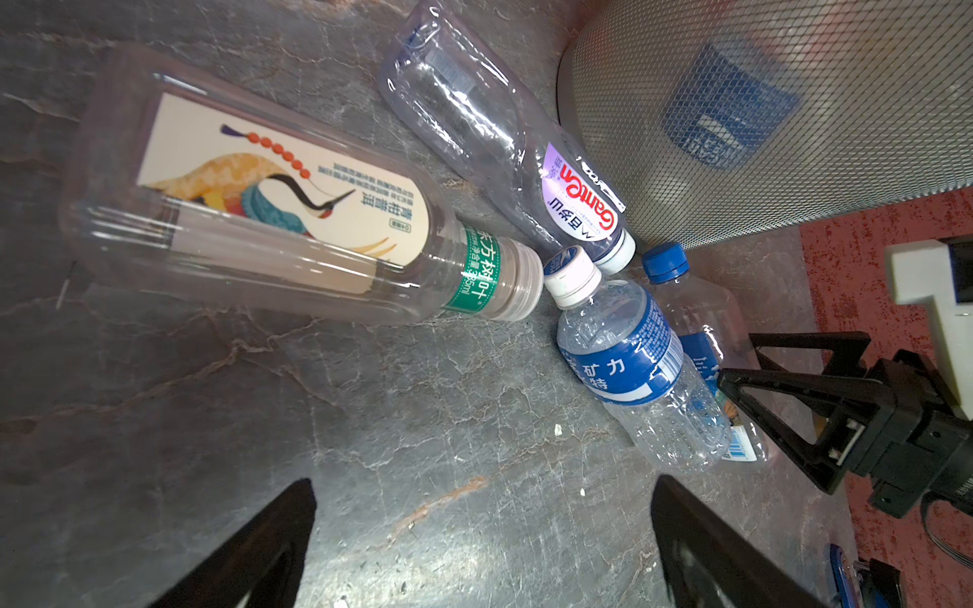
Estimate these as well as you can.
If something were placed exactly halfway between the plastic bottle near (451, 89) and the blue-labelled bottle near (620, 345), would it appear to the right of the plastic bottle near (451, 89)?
yes
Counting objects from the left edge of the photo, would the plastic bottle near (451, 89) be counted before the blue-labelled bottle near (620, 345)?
yes
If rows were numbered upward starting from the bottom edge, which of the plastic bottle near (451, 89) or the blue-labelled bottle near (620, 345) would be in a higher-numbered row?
the plastic bottle
